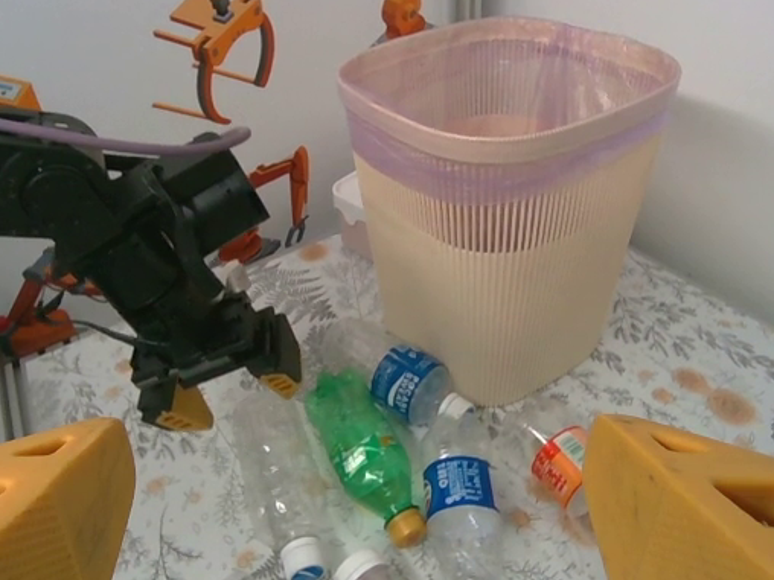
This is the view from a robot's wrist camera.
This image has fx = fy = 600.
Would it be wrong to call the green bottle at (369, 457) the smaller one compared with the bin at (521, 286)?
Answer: no
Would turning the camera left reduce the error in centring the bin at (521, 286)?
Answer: no
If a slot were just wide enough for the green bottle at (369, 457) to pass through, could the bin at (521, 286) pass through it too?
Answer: no
